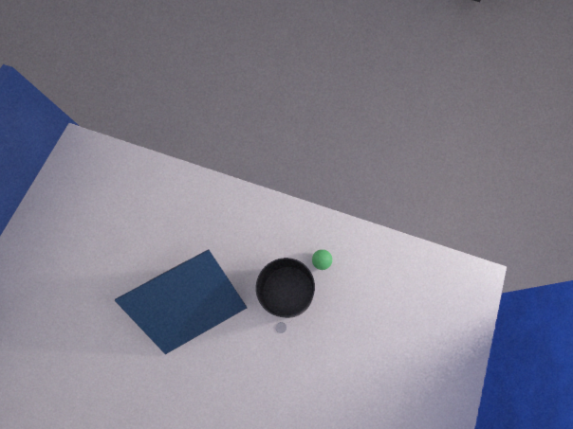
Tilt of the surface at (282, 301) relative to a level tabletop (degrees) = 0
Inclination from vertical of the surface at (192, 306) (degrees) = 44
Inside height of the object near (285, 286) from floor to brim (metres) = 0.079
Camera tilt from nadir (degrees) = 18
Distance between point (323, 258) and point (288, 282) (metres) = 0.086
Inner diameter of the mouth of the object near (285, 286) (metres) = 0.096
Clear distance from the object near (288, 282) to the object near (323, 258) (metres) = 0.019
